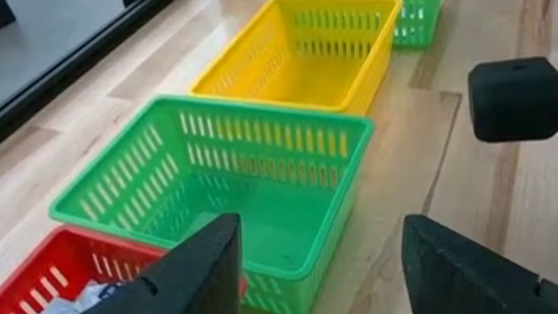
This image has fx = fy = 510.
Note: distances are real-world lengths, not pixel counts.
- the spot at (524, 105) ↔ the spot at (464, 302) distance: 176 mm
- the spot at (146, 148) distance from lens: 330 mm
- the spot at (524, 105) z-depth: 227 mm
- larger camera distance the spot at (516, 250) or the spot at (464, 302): The spot at (516, 250)
